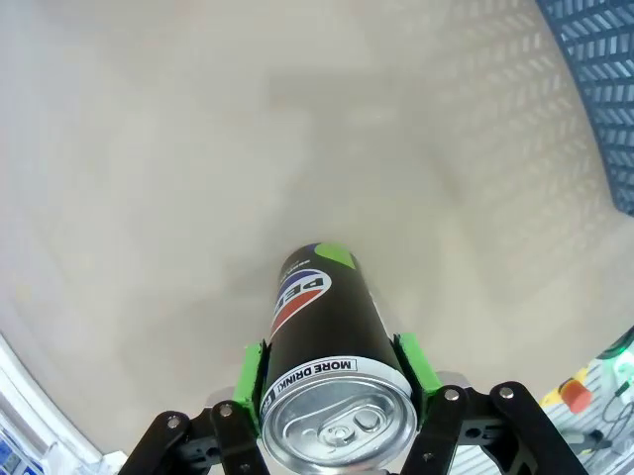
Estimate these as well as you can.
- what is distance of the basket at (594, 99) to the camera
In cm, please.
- 19.7 cm
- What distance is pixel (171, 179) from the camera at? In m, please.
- 0.216 m
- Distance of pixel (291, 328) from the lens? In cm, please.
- 13.8 cm
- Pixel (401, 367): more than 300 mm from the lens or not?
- no
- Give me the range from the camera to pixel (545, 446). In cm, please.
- 7.4 cm
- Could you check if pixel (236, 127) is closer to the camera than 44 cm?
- yes
